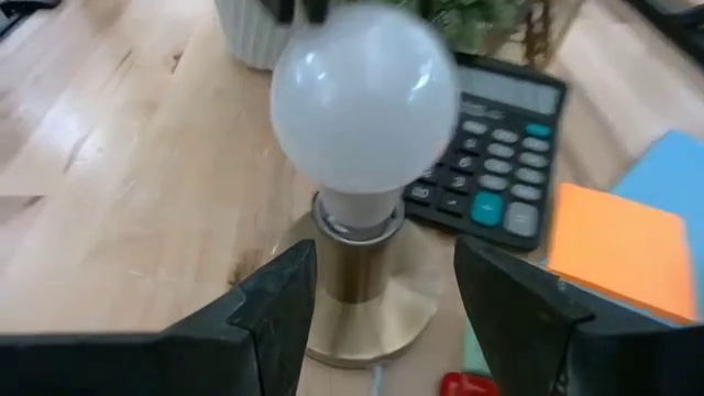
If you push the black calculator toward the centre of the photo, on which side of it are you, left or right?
right
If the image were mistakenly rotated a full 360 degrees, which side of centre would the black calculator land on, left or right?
right
